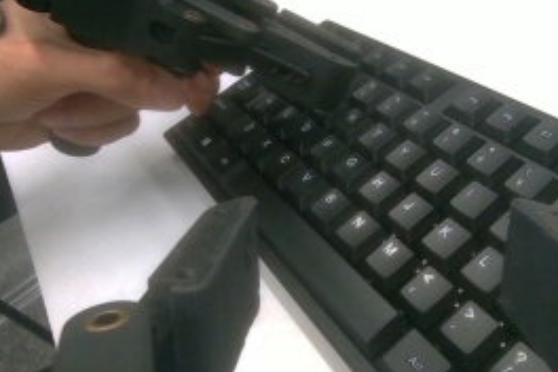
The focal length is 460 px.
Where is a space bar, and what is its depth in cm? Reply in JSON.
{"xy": [364, 313], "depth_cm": 15.6}
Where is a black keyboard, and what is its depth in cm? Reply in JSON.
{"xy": [385, 180], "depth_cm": 19.2}
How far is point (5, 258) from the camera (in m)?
1.274
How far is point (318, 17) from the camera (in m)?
0.333
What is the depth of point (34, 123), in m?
0.208
